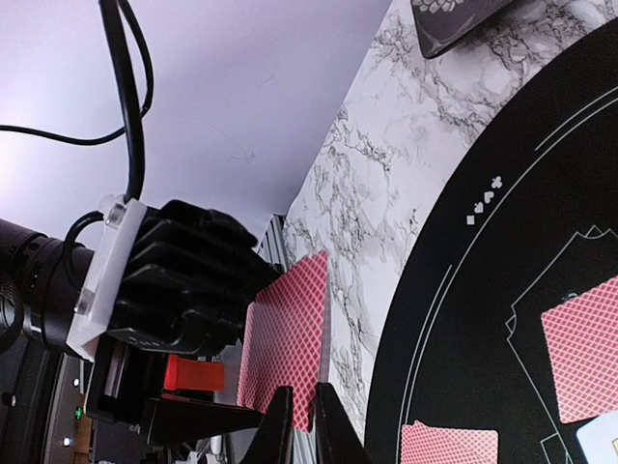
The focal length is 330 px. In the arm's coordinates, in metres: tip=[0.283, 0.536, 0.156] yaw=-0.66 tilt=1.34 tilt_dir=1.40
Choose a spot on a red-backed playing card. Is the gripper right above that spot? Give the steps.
Red-backed playing card: pixel (426, 445)
Spot straight below the gripper: (524, 379)
Offset right in the picture: about -0.085 m
Offset up in the picture: about -0.032 m
Picture right, in the arm's axes = (cos(yaw), sin(yaw)) = (cos(-0.66), sin(-0.66)) = (0.790, -0.613)
Picture up, in the arm's axes = (-sin(yaw), cos(yaw)) = (0.613, 0.790)
Move = offset right * picture right + offset up * picture up = -0.085 * (0.790, -0.613) + (-0.032) * (0.613, 0.790) = (-0.087, 0.027) m
Goal = tip + move = (0.283, 0.536) + (-0.087, 0.027) = (0.196, 0.563) m
Distance to move = sqrt((-0.087)^2 + 0.027^2) = 0.091 m
Lined up (within 0.02 m)? 0.091 >= 0.02, so no
